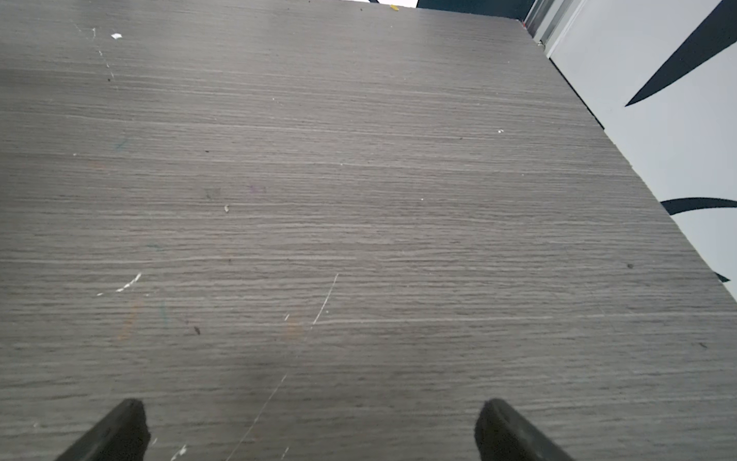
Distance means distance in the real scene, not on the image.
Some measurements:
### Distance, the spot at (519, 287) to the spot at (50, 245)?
Straight line: 23.9 centimetres.

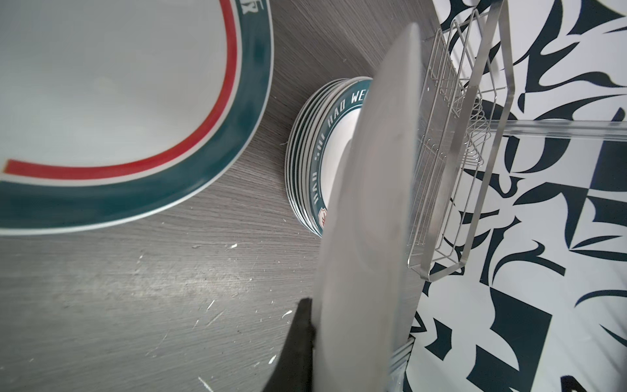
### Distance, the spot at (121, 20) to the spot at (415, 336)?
Straight line: 96.0 centimetres.

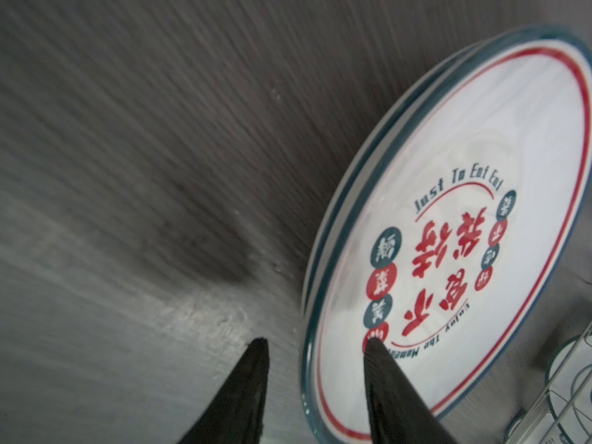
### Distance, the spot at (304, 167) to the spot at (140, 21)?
Straight line: 6.3 centimetres.

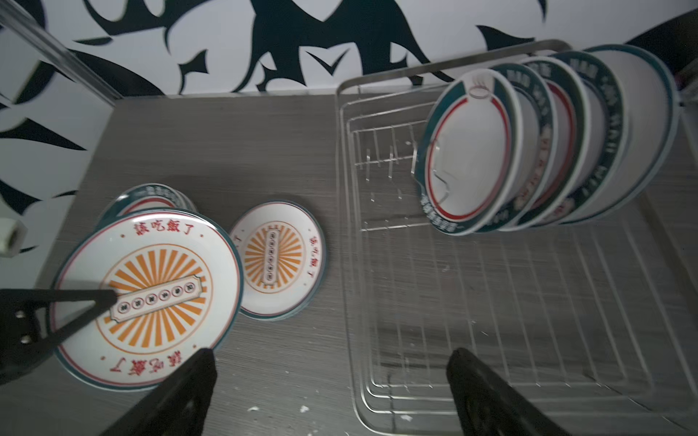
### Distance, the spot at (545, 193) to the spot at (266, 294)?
Straight line: 36.8 centimetres.

